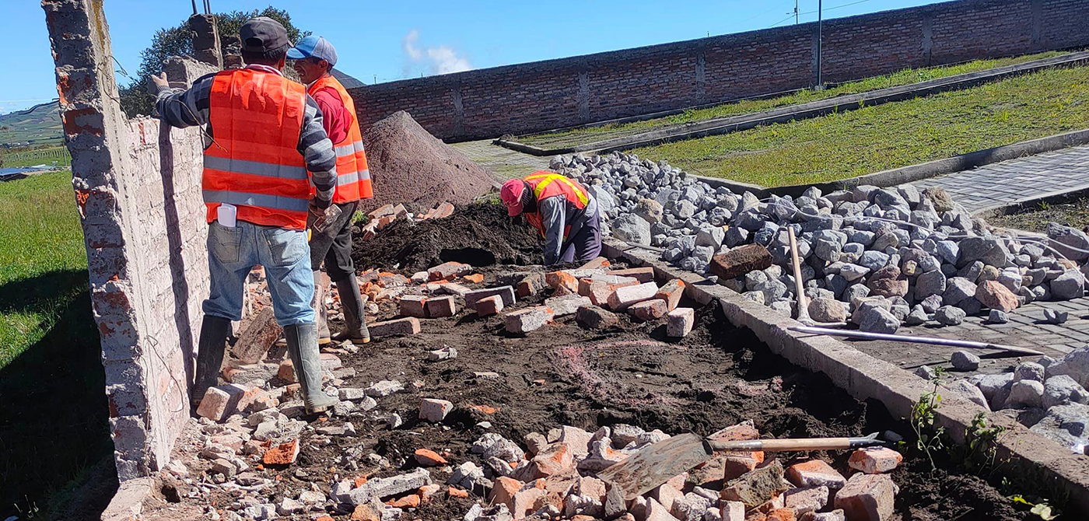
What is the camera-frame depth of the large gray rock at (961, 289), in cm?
527.3
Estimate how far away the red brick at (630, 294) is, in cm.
564.5
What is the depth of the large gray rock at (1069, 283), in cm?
533.2
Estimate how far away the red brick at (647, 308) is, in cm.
537.9
